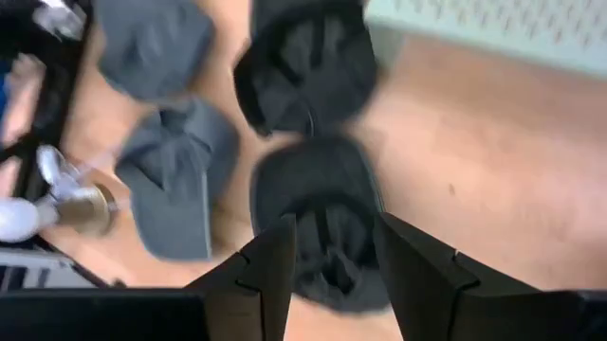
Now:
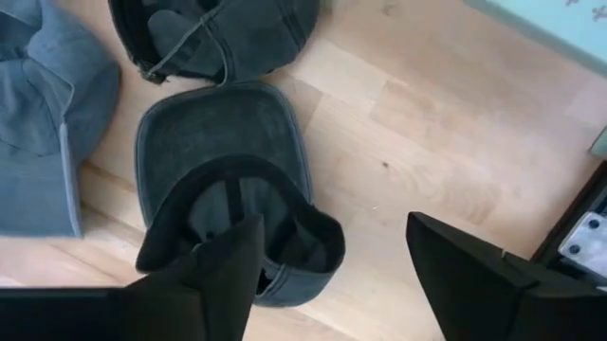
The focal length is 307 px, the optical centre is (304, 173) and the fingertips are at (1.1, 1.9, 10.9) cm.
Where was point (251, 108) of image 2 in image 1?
[332, 152]
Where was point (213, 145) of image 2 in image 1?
[305, 183]
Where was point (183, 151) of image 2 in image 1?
[283, 189]
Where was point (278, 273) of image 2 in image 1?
[359, 278]
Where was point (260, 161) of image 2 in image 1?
[341, 192]
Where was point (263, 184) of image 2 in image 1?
[344, 210]
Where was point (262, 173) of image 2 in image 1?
[343, 202]
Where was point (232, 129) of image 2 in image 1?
[319, 169]
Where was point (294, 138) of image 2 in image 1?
[368, 172]
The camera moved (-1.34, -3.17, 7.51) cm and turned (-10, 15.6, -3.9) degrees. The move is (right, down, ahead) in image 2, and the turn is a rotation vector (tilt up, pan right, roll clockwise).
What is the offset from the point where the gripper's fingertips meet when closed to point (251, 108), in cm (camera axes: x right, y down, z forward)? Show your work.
Match in image 1: (332, 152)
Lens distortion: small
Corrected for the turn = (332, 152) rotated by (10, -15.6, 3.9) degrees = (251, 95)
Shift in y = 95 − 108 = -13 px
Pixels from centre = 95 − 173 = -78 px
Depth = (focal length × move down − pixels from centre × move ahead) / shift = (307 × (-3.17) − (-78) × 7.51) / (-13) = (-973.19 − (-585.78)) / (-13) = -387.41 / (-13) = 29.8 cm
Right of the camera = (x − centre x) × depth / focal length = (251 − 304) × 29.8 / 307 = -5.1 cm
Down from the camera = (y − centre y) × depth / focal length = (108 − 173) × 29.8 / 307 = -6.3 cm
From the fingertips = (right, down, depth) − fingertips = (-5.1, -6.3, 29.8) − (1.1, 1.9, 10.9) = (-6.2, -8.2, 18.9) cm
Is that point where the fingertips would close? no
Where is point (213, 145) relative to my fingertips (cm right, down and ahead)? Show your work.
Match in image 1: (305, 183)
Lens distortion: small
Corrected for the turn = (305, 183) rotated by (10, -15.6, 3.9) degrees = (220, 125)
Shift in y = 125 − 145 = -20 px
Pixels from centre = 125 − 173 = -48 px
Depth = (focal length × move down − pixels from centre × move ahead) / shift = (307 × (-3.17) − (-48) × 7.51) / (-20) = (-973.19 − (-360.48)) / (-20) = -612.71 / (-20) = 30.6 cm
Right of the camera = (x − centre x) × depth / focal length = (213 − 304) × 30.6 / 307 = -9.1 cm
Down from the camera = (y − centre y) × depth / focal length = (145 − 173) × 30.6 / 307 = -2.8 cm
From the fingertips = (right, down, depth) − fingertips = (-9.1, -2.8, 30.6) − (1.1, 1.9, 10.9) = (-10.2, -4.7, 19.7) cm
Is that point where the fingertips would close? no
